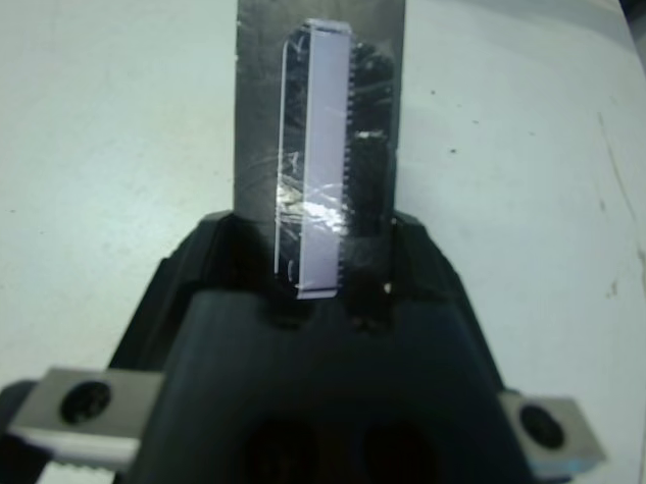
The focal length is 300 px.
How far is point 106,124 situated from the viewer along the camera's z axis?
0.443 ft

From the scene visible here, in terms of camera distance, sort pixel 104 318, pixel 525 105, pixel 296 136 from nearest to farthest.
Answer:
pixel 296 136 → pixel 104 318 → pixel 525 105

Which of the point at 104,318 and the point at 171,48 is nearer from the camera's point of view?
the point at 104,318

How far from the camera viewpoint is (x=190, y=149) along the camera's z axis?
13.9 centimetres

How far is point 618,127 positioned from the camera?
0.205 meters

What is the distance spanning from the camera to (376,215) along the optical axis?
3.68 inches

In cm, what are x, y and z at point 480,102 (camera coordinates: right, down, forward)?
(9.7, -8.7, 19.3)

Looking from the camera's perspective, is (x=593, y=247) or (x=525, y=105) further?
(x=525, y=105)

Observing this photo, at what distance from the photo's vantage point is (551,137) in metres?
0.191

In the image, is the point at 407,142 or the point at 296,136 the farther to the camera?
the point at 407,142

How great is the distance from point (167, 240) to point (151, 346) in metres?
0.075

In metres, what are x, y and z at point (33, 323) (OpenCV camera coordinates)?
(-0.110, 0.031, 0.106)

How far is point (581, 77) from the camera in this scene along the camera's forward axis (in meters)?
0.216

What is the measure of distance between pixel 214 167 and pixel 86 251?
0.208 ft

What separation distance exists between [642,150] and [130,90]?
0.310m

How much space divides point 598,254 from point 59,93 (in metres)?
0.284

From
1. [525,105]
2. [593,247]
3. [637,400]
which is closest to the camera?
[637,400]

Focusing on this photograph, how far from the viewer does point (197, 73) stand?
0.504ft

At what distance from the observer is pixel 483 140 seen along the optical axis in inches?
7.17

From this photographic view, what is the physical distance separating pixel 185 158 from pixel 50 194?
57mm

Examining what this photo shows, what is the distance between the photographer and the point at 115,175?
0.421ft

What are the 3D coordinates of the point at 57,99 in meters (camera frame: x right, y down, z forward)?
(-0.126, -0.068, 0.134)
